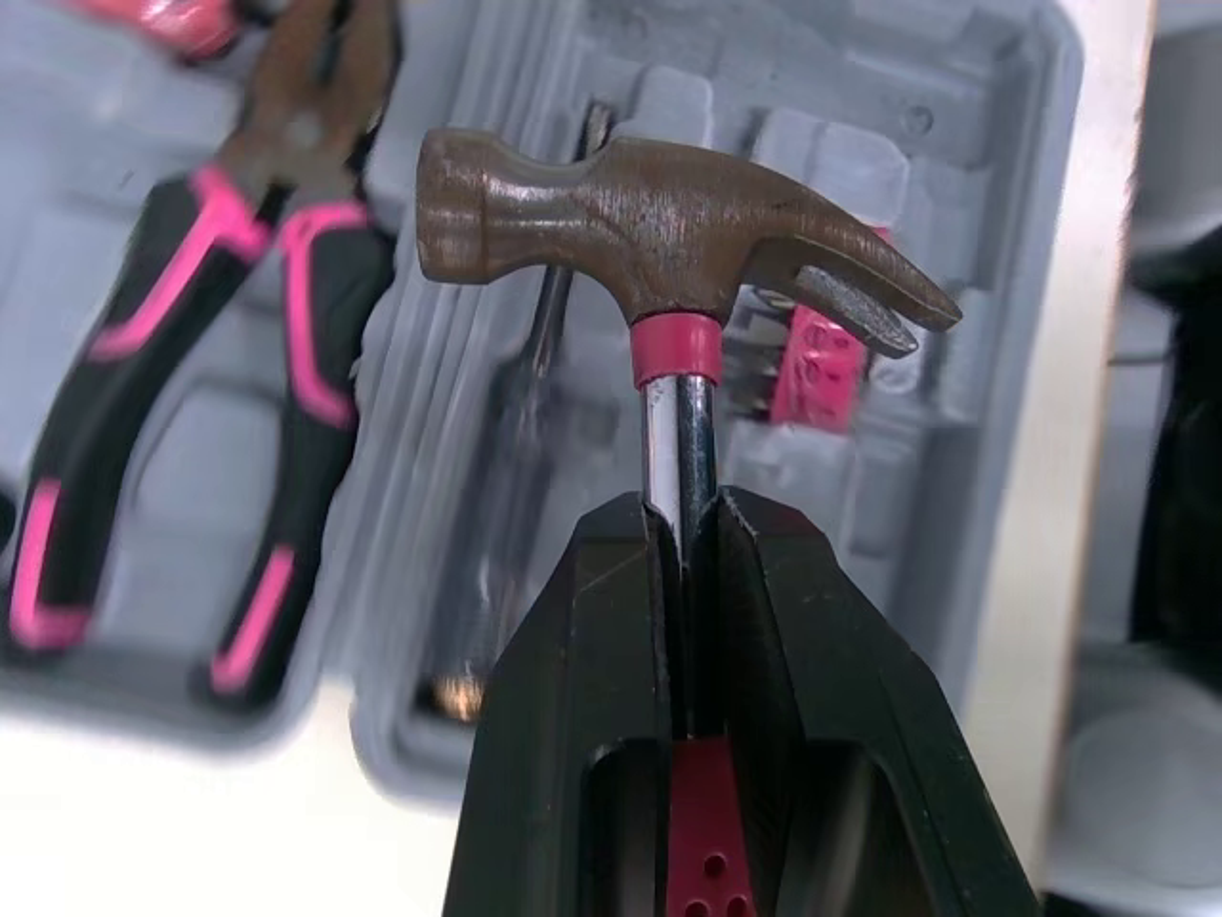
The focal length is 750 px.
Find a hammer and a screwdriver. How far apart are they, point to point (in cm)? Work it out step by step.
Hammer: pixel (673, 224), depth ≈ 10.1 cm
Screwdriver: pixel (506, 488), depth ≈ 15.5 cm
Difference in the image plane ≈ 4.8 cm
Depth difference = 15.5 − 10.1 = 5.4 cm
Total distance = √(difference in the image plane² + depth difference²) = √(4.8² + 5.4²) = 7.2 cm
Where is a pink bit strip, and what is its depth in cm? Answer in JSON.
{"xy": [226, 224], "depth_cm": 14.8}
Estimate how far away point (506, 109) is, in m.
0.16
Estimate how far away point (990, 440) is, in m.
0.16
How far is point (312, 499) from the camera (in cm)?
14.7
